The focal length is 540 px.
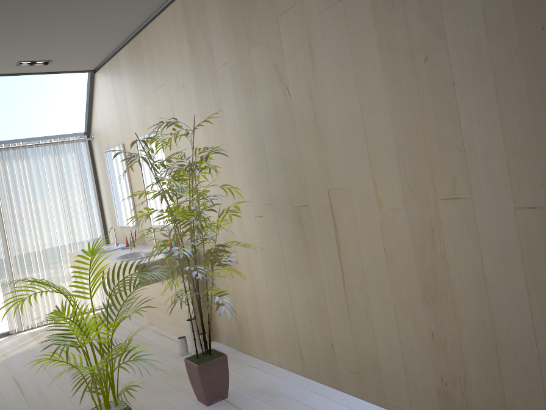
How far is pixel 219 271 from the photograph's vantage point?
4241 mm

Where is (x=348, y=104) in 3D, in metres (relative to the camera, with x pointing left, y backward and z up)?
(-0.38, -2.68, 0.50)

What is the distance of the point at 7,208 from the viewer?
5983 millimetres

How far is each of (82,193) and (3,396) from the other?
284cm

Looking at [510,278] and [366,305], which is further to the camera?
[366,305]

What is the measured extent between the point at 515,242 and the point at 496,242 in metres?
0.08

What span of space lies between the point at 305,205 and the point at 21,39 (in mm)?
3003

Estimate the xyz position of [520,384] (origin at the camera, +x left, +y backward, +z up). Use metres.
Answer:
(-0.97, -2.16, -0.70)

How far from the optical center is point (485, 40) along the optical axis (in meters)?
2.00

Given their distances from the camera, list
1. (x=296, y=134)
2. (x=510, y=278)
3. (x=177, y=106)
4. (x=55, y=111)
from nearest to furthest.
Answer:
(x=510, y=278) → (x=296, y=134) → (x=177, y=106) → (x=55, y=111)

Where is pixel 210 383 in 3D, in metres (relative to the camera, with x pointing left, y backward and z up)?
(0.37, -3.27, -1.06)

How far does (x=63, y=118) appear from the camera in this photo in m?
15.7

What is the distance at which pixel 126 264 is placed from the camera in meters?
3.09

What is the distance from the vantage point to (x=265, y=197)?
11.4 ft

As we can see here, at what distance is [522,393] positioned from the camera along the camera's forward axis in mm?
2157

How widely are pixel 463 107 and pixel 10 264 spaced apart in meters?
5.40

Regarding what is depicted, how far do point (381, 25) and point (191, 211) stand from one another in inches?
62.7

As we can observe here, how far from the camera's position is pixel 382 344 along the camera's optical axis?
280 centimetres

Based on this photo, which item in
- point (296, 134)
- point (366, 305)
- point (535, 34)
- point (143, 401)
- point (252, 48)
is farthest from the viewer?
point (143, 401)

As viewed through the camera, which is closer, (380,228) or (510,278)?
(510,278)

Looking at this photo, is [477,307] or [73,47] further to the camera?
[73,47]

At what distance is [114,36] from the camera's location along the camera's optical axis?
486cm

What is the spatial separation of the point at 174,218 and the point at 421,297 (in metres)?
1.37
